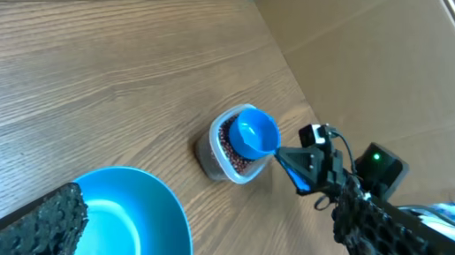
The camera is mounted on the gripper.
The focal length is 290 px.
**Ignoring left-right and up-down, how far ahead of the fingers along the tool axis is the bowl at (138, 226) in centimetres? A rough figure will do.**
17

**Does aligning the hand with the bowl at (138, 226) involve moving right?**
no

**In the wrist cam view, is the bowl at (138, 226) up or down from where the gripper points, and by how much in centimetres? A rough figure will do.**
down by 22

